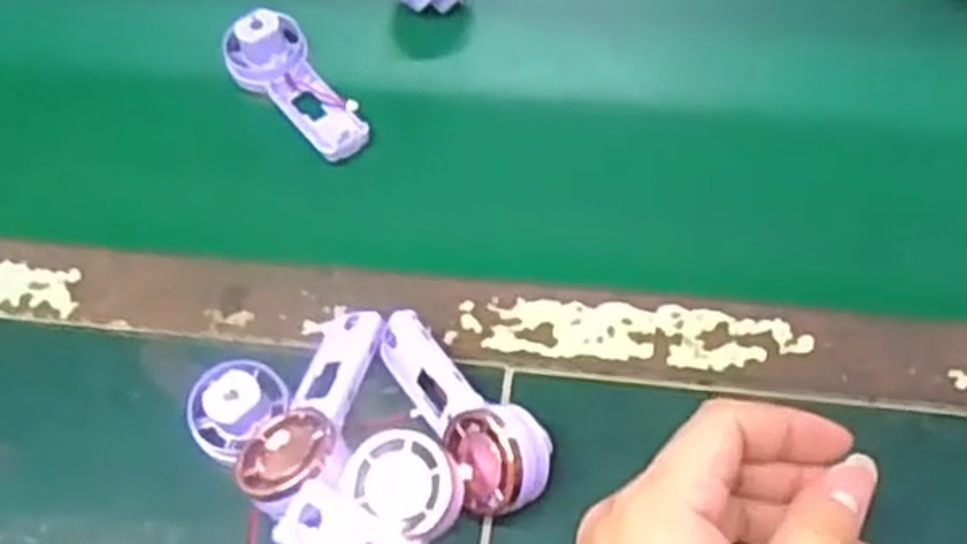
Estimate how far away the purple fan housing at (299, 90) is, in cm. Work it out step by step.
Opposite edges: (239, 17), (343, 161)
Actual span ≈ 8.5 cm
Span in pixels = √((343 − 239)² + (161 − 17)²) = 178 px
Focal length ≈ 1020 px
Distance from the camera = focal length × actual span / span in pixels = 1020 × 8.5 / 178 = 48.7 cm
